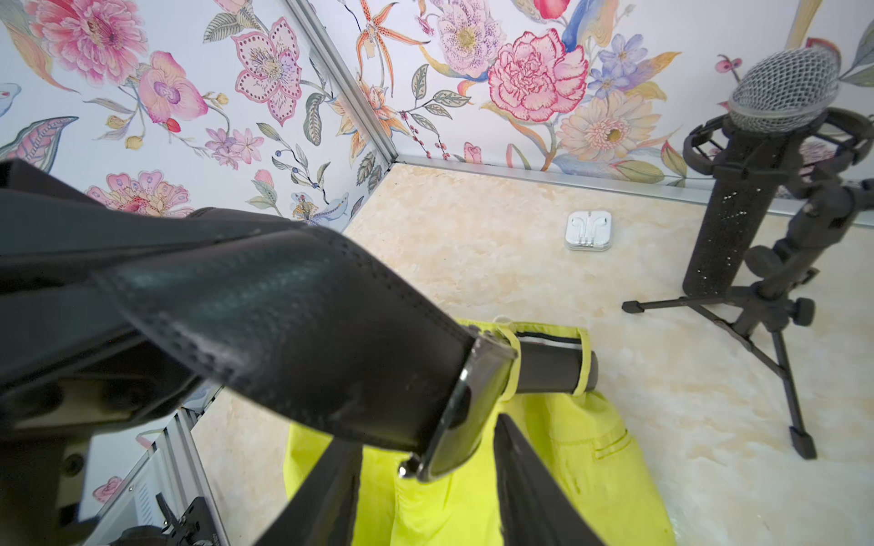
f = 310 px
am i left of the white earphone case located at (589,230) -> Yep.
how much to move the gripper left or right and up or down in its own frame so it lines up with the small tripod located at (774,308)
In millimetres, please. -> 280 millimetres right, 55 millimetres down.
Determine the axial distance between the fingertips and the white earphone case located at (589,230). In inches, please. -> 13.8 inches.
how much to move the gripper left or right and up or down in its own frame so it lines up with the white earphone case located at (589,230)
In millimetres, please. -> 230 millimetres right, 70 millimetres down.
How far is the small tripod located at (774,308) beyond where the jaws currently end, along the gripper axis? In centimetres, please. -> 14.6 centimetres.
